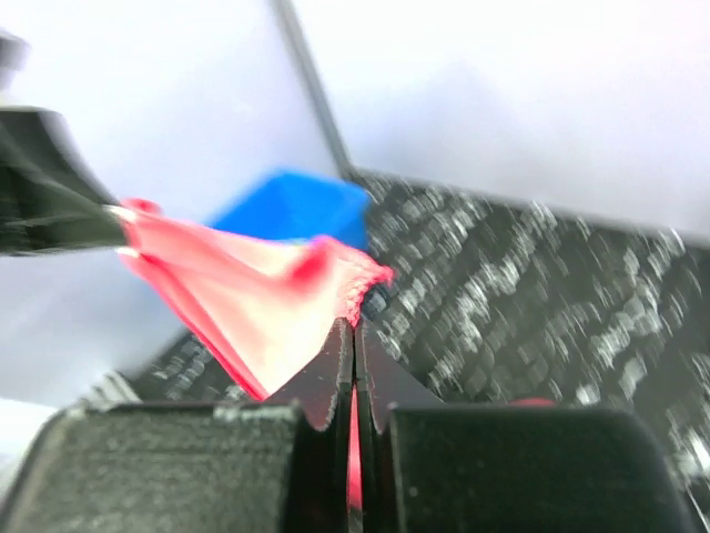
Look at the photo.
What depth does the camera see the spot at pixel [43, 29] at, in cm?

~65.3 cm.

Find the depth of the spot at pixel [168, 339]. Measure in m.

~0.931 m.

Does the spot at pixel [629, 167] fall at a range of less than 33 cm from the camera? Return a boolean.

False

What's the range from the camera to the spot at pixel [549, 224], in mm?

~821 mm.

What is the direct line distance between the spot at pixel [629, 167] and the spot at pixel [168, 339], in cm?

~92.9 cm.

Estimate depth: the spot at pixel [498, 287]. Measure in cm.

~75.4 cm.

